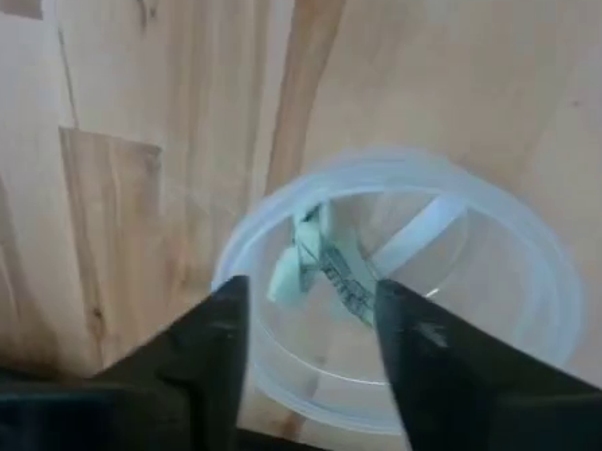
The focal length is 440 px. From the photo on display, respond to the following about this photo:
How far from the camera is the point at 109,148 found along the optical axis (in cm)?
16.7

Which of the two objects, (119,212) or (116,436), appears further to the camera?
(119,212)

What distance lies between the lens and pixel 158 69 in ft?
0.487

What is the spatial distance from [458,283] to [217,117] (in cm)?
11.4

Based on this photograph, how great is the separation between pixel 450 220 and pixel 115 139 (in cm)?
12.8

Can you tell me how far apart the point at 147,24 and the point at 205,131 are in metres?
0.039

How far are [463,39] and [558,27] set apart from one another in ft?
0.085

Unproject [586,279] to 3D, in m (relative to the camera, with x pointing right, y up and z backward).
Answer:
(0.109, -0.021, -0.172)

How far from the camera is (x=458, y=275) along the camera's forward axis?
0.576 feet

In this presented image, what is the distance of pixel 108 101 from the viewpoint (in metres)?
0.156

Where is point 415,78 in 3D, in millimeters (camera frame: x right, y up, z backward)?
(36, 47, -141)

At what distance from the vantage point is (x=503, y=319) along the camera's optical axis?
184 millimetres

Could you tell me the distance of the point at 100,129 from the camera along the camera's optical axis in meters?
0.163

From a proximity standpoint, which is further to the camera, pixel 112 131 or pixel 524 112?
pixel 112 131

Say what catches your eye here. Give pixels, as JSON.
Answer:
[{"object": "pale green packet", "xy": [310, 255]}]

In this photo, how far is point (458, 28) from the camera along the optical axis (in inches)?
5.20

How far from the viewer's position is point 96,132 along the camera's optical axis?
164mm

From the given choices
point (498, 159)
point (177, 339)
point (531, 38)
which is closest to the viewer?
point (177, 339)
